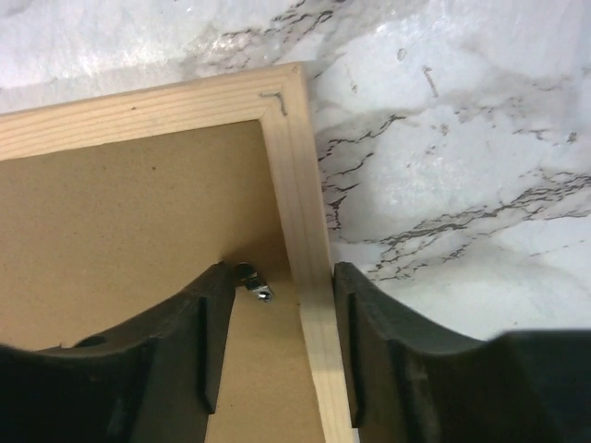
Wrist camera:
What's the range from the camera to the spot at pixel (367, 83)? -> 0.125 meters
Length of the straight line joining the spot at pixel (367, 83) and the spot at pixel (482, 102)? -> 0.041 meters
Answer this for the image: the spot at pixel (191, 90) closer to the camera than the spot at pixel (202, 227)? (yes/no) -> Yes
